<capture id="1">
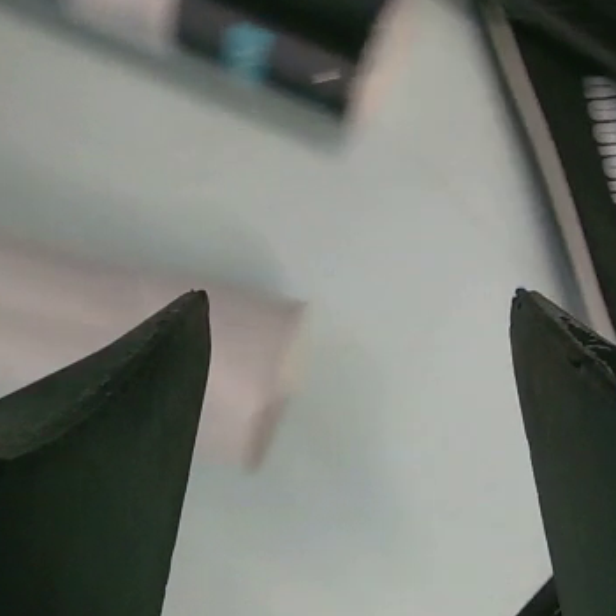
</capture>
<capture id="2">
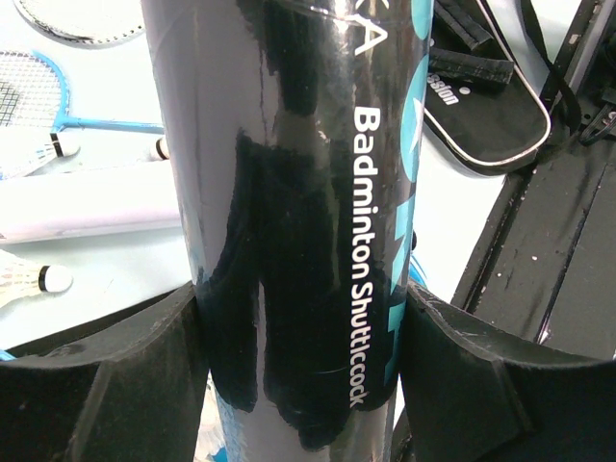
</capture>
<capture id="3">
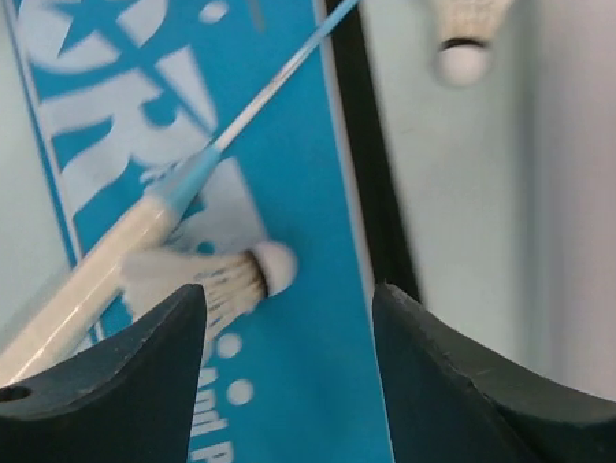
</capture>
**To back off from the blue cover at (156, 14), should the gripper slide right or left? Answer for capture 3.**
Right

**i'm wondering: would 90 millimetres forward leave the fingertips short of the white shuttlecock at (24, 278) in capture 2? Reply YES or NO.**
YES

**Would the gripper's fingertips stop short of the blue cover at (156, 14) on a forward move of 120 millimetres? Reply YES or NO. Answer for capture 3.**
YES

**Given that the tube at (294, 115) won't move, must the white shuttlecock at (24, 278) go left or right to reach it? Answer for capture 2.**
Right

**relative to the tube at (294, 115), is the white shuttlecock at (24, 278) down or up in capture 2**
Down

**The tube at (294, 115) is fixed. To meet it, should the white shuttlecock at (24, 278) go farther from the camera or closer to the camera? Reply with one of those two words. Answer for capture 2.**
Closer

